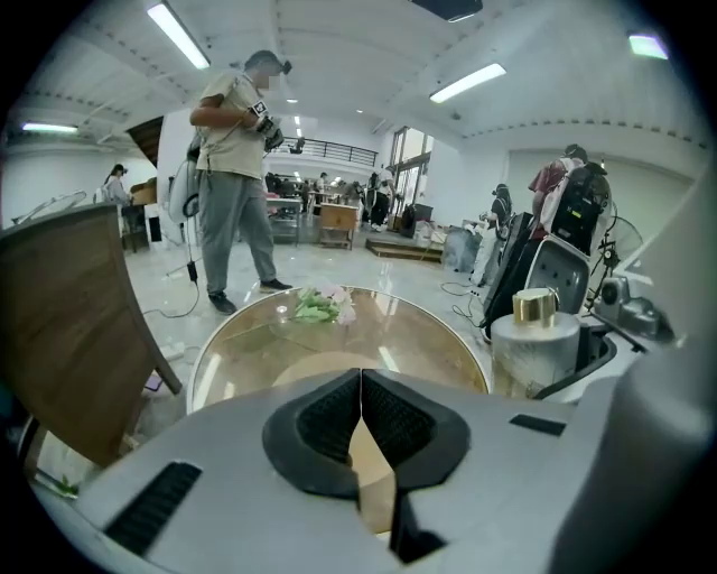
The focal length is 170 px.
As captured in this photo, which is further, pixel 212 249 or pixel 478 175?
pixel 478 175

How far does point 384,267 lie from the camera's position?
2.39 m

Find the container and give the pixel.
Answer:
[537, 342]

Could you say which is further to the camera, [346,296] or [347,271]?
[347,271]

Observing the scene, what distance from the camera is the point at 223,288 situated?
989 millimetres

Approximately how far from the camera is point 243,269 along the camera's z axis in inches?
62.48

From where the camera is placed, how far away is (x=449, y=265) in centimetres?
301.5

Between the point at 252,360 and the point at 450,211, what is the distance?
167.92 inches

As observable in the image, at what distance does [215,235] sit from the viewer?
81.1 centimetres

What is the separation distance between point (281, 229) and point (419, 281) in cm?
241.6

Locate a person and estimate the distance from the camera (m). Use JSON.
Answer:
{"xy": [236, 169], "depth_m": 0.691}

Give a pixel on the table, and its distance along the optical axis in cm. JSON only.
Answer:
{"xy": [437, 338], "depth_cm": 44.1}

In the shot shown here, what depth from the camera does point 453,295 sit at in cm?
189.1

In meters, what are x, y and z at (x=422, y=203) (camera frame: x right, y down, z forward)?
(1.613, -2.071, 3.938)

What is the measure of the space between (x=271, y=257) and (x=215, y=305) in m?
0.53

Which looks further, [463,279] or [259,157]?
[463,279]

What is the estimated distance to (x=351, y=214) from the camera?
2.71 metres

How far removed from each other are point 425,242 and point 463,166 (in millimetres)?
2005

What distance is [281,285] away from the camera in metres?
1.32

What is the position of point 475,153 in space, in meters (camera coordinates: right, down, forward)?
(2.430, -2.762, 2.592)
